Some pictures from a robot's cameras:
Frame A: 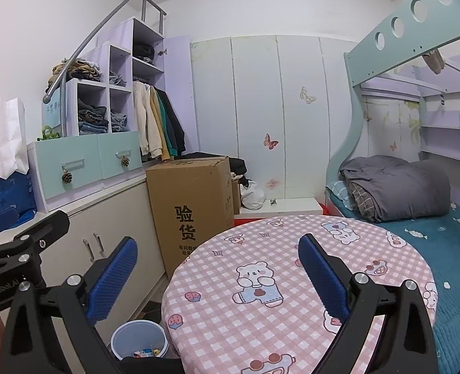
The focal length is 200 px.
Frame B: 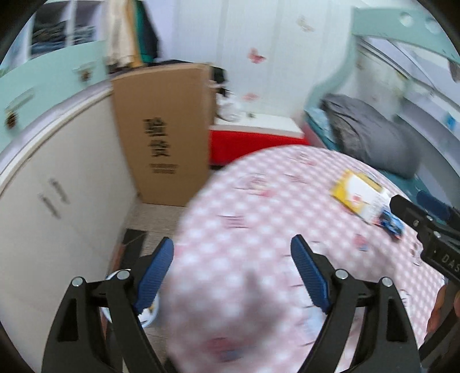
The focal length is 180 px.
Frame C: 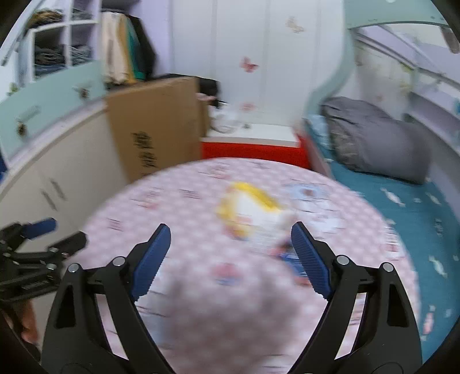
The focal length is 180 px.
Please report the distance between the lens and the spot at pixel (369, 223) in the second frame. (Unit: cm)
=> 23.0 centimeters
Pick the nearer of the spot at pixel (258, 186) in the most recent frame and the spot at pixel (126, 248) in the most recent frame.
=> the spot at pixel (126, 248) in the most recent frame
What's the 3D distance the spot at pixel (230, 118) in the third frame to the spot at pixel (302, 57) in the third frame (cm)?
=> 76.1 centimeters
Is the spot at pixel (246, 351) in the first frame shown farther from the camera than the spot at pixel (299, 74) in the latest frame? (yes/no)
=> no
